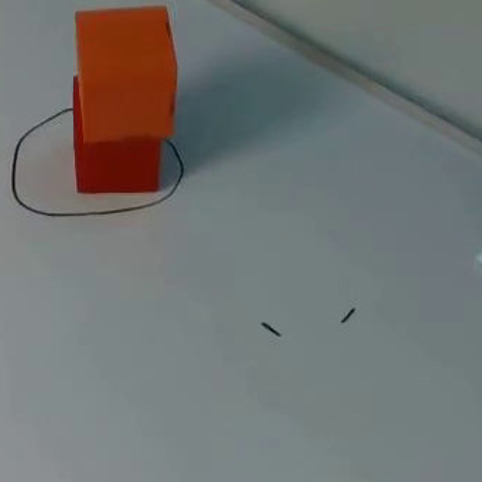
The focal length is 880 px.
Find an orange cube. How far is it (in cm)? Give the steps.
Pixel: (128, 65)
Opposite edges: (78, 77), (175, 71)
Size in pixels = sqrt((175 - 78)^2 + (77 - 71)^2) = 97 px
Actual size: about 5.1 cm
Distance = focal length * actual size / size in pixels = 880 * 5.1 / 97 = 46.3 cm
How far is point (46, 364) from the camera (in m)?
0.486
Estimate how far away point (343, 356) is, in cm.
49.1
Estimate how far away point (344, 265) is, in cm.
52.4
